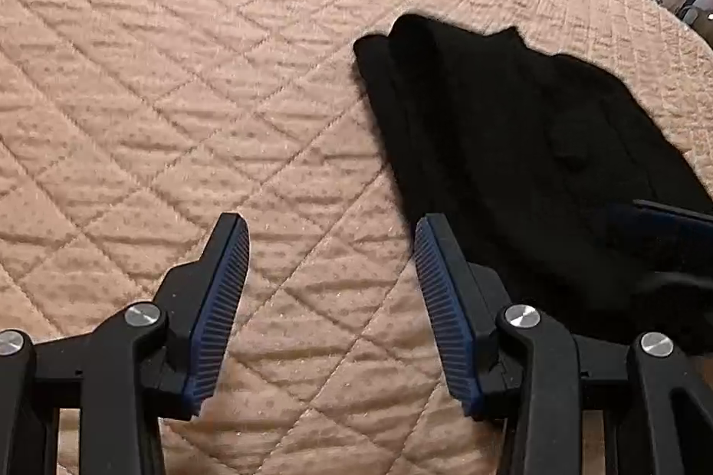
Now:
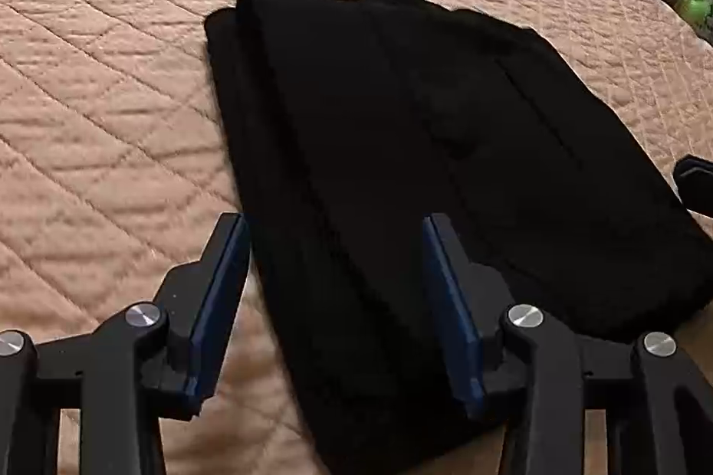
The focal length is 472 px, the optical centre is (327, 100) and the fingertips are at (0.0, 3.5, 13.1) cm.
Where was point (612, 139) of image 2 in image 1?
[680, 174]
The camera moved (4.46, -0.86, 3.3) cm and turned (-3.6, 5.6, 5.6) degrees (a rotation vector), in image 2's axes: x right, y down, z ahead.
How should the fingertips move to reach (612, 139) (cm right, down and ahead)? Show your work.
In image 1: (680, 174)
Lens distortion: too large to triangulate
Estimated depth ≈ 21.2 cm
Right of the camera ≈ 14.7 cm
Down from the camera ≈ 2.0 cm
Offset = (right, down, depth) - fingertips = (14.7, 2.0, 21.2) - (0.0, 3.5, 13.1) = (14.7, -1.5, 8.1) cm
Between the fingers? no
